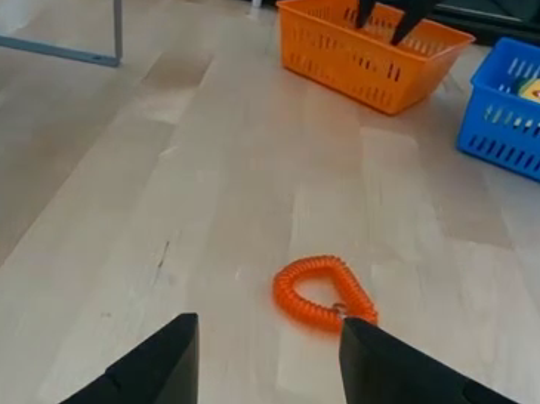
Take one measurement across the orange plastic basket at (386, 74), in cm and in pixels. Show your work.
Physical span ~ 15.7 cm
Edge pixels: (280, 22), (442, 79)
Apparent span = sqrt((442 - 280)**2 + (79 - 22)**2) = 172 px
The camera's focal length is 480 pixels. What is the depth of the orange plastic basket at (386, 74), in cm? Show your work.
Depth = focal length * physical span / apparent span = 480 * 15.7 / 172 = 43.8 cm
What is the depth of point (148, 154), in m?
0.331
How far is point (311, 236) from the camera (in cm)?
28.5
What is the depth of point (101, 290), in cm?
23.5
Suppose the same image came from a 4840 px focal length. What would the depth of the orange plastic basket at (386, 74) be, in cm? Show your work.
Depth = focal length * physical span / apparent span = 4840 * 15.7 / 172 = 441.8 cm
